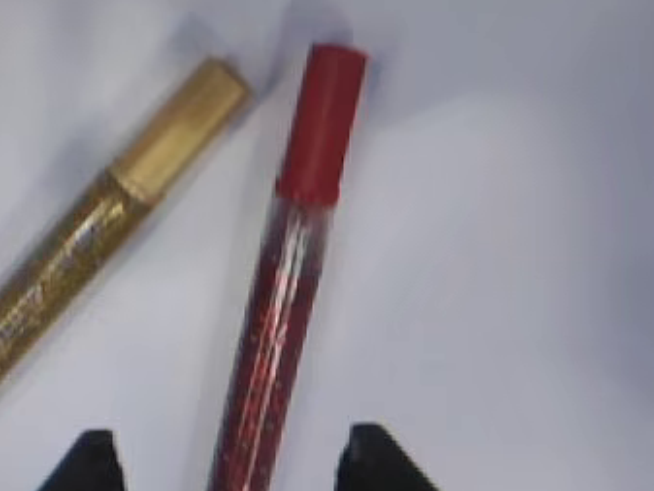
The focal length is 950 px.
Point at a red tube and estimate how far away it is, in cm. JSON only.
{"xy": [278, 309], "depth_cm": 20.3}
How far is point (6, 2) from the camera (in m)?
0.20
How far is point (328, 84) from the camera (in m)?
0.19
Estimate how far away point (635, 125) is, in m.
0.20
